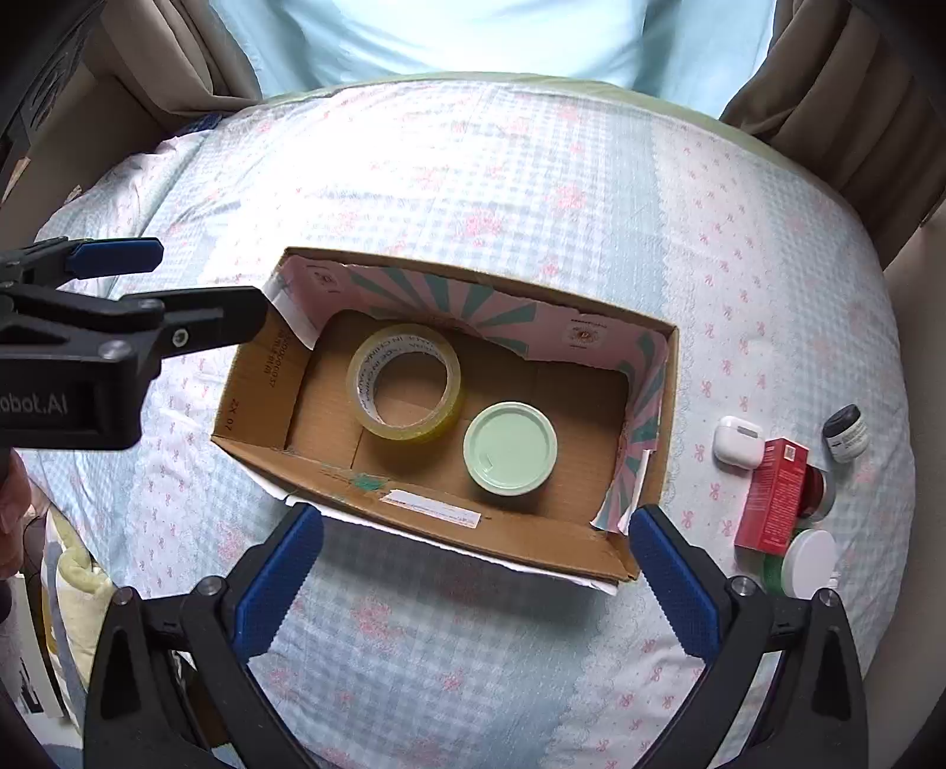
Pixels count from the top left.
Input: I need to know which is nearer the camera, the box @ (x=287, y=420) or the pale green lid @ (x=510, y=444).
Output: the pale green lid
